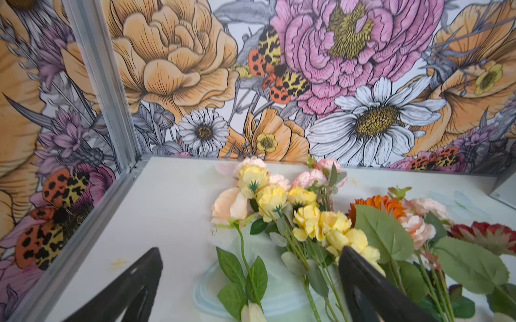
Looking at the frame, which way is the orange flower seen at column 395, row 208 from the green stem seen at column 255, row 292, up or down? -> Up.
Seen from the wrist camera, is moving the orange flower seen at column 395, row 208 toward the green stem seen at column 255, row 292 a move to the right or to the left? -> Left.
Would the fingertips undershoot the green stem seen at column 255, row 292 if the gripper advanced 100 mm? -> No.
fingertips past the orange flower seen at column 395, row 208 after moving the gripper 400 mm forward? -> Yes.
